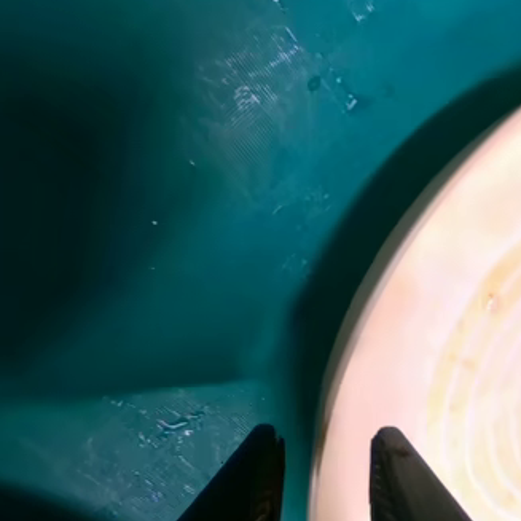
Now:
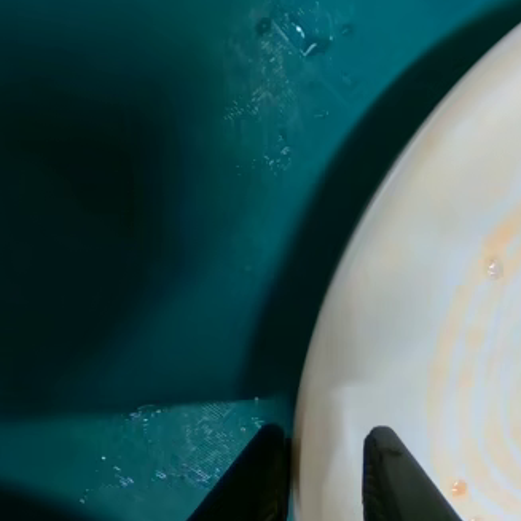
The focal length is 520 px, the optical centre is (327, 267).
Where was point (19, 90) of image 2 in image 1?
[88, 131]
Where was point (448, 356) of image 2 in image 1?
[451, 383]
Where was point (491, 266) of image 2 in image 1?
[493, 303]
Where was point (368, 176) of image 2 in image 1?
[391, 219]
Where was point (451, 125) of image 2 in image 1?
[466, 176]
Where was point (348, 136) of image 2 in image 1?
[375, 183]
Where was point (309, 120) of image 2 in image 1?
[342, 167]
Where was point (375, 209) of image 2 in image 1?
[395, 249]
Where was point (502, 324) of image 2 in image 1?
[500, 355]
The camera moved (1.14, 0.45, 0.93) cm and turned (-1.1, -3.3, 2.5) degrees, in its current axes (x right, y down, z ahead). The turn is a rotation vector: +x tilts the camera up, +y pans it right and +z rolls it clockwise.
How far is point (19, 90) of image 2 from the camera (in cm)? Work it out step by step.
In image 1: (88, 131)
Lens distortion: small
With the camera's turn undone = (88, 131) rotated by (1.1, 3.3, -2.5) degrees = (117, 133)
Shift in x = 117 − 19 = 98 px
Pixels from centre = 117 − 327 = -210 px
Depth = (focal length × move right − pixels from centre × move ahead) / shift = (520 × 1.14 − (-210) × 0.93) / 98 = (592.8 − (-195.3)) / 98 = 788.1 / 98 = 8.0 cm
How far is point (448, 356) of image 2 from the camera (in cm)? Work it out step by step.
In image 1: (451, 383)
Lens distortion: small
With the camera's turn undone = (451, 383) rotated by (1.1, 3.3, -2.5) degrees = (487, 368)
Shift in x = 487 − 448 = 39 px
Pixels from centre = 487 − 327 = 160 px
Depth = (focal length × move right − pixels from centre × move ahead) / shift = (520 × 1.14 − 160 × 0.93) / 39 = (592.8 − 148.8) / 39 = 444 / 39 = 11.4 cm
